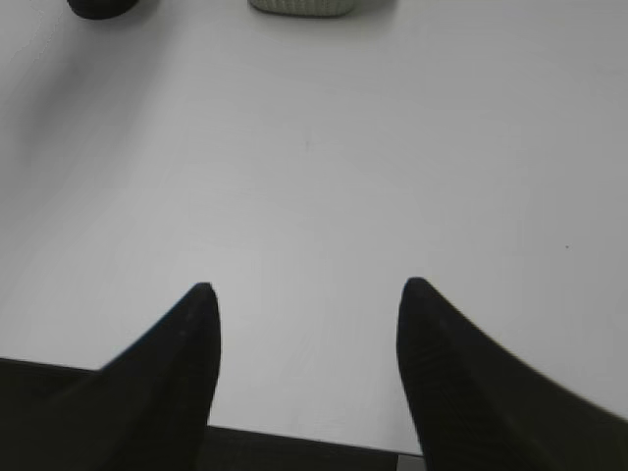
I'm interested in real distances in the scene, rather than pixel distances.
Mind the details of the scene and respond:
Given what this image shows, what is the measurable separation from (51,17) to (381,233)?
41.5 centimetres

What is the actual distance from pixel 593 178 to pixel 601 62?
0.445 ft

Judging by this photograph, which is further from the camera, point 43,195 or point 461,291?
point 43,195

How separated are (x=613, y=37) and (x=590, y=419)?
1.700 feet

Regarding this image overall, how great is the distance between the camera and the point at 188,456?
95 mm

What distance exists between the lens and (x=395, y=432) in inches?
12.07

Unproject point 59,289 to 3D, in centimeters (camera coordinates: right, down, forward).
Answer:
(-18.9, 5.3, 35.9)

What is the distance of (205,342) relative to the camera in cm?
10.5

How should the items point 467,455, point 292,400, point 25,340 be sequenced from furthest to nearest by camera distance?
point 25,340 → point 292,400 → point 467,455

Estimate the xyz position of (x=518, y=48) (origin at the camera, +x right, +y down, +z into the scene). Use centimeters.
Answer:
(19.5, -16.3, 46.7)

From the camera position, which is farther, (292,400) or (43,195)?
(43,195)

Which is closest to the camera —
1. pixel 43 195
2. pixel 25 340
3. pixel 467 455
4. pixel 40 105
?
pixel 467 455

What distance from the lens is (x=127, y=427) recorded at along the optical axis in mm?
65

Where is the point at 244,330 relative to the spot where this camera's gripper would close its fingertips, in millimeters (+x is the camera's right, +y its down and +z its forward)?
(-49, 54, 219)

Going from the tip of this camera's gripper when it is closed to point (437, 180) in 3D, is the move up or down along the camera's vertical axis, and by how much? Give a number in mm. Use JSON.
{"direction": "up", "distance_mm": 57}

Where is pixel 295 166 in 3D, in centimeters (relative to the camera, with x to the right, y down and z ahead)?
(-1.7, -4.4, 40.8)

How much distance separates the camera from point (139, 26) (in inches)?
19.48

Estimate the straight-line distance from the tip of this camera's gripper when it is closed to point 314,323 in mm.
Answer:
226

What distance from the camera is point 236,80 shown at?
0.457 metres

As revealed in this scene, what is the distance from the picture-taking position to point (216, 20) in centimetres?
49.7

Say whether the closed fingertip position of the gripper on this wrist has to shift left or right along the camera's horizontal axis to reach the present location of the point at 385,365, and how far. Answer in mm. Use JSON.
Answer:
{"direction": "right", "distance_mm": 48}

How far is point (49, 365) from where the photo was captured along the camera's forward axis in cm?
33.5

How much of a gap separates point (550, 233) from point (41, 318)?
0.382 meters

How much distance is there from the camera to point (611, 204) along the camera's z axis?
0.383m

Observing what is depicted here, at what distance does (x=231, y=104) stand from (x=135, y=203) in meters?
0.125

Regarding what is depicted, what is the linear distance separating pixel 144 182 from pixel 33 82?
0.555ft

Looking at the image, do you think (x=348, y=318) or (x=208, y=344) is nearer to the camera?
(x=208, y=344)
